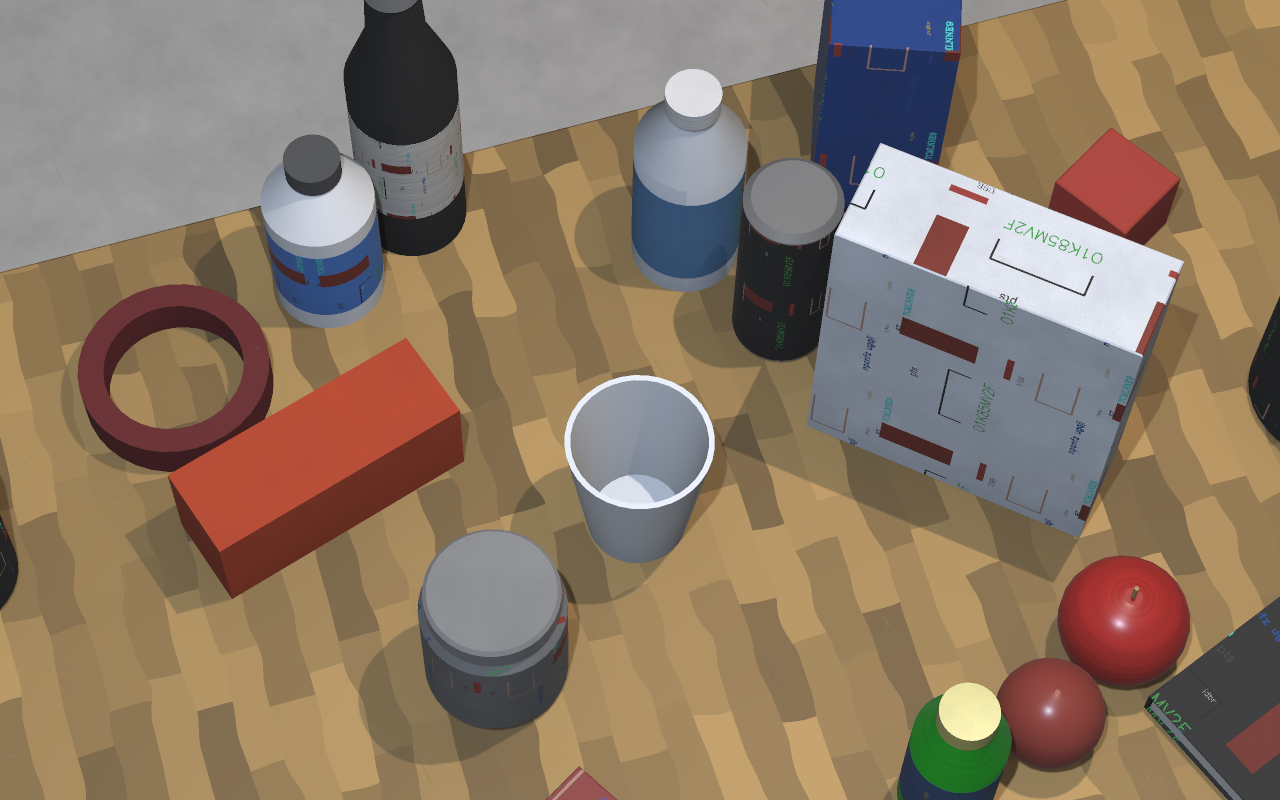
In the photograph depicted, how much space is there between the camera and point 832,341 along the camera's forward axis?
150.8 centimetres

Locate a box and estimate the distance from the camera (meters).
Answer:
(883, 82), 1.545 meters

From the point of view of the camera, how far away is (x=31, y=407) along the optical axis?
1.597 metres

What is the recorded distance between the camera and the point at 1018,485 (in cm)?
155.0

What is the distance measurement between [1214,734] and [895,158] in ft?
1.127

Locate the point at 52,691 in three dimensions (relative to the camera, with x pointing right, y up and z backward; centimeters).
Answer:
(-30.7, -15.2, -151.9)

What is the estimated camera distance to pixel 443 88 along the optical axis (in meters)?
1.525

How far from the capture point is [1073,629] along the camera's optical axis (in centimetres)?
149.6

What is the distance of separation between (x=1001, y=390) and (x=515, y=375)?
0.941 ft

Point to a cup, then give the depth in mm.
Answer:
[638, 463], 1570 mm

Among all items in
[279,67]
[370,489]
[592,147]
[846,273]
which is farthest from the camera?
[279,67]

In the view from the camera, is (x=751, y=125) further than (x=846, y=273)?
Yes

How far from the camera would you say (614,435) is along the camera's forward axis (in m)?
1.544

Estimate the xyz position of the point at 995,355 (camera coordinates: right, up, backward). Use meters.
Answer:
(0.177, 0.022, -1.448)

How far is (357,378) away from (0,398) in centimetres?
21.0

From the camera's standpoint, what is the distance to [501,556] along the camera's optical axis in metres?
1.454

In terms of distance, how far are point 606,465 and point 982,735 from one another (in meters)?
0.277

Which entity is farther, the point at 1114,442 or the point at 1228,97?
the point at 1228,97

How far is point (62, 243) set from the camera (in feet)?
8.813
